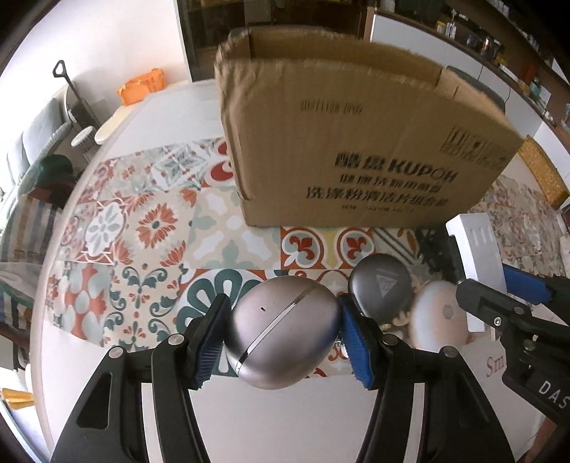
**Please report the distance between the lens and the spot at (328, 132). Give it in mm. Tell me briefly.**
The depth is 108 mm.

**Checking: how far is the spot at (184, 358) from the spot at (320, 293) in mm? Tell me briefly.**
Roughly 71 mm in a straight line.

**Report the depth value at the spot at (184, 358). Give it in mm. Tell me briefly.**
Depth: 71 mm.

**The spot at (144, 255) and the spot at (328, 132): distance in mm? Tell me briefly.**
~204 mm

**distance from the spot at (434, 229) to the spot at (304, 280) in mm? Tell me briefly.**
Estimated: 183 mm.

**quick q: the spot at (144, 255) under 100 mm from the cam?**
Nope

